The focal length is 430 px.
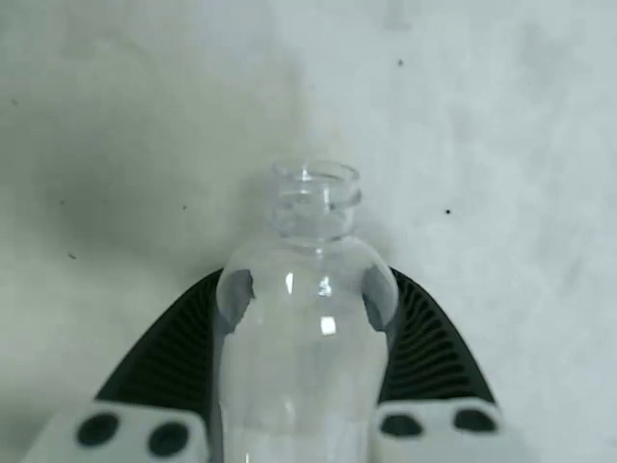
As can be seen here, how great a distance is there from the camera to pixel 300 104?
0.362 ft

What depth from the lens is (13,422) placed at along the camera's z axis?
0.161 m

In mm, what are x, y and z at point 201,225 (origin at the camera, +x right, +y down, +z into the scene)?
(-34, -2, 125)

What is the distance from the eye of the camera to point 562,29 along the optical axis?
98 millimetres

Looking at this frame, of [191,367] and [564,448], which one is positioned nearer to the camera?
[191,367]

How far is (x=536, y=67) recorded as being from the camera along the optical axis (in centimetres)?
10.1

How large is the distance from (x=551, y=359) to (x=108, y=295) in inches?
5.53

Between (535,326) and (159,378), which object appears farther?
(535,326)

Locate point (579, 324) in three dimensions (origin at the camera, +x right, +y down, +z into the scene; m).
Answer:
(0.079, 0.028, 0.131)

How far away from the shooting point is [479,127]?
108 mm

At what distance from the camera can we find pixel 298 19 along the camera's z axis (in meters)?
0.101

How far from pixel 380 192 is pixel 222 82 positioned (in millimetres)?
50

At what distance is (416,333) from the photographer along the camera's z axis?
10.3 centimetres

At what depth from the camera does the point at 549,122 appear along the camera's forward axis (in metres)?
0.106

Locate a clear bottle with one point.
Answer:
[308,333]

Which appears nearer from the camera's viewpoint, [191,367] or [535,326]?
[191,367]

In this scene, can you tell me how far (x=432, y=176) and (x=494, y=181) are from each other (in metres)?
0.016

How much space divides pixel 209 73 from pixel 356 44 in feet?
0.120
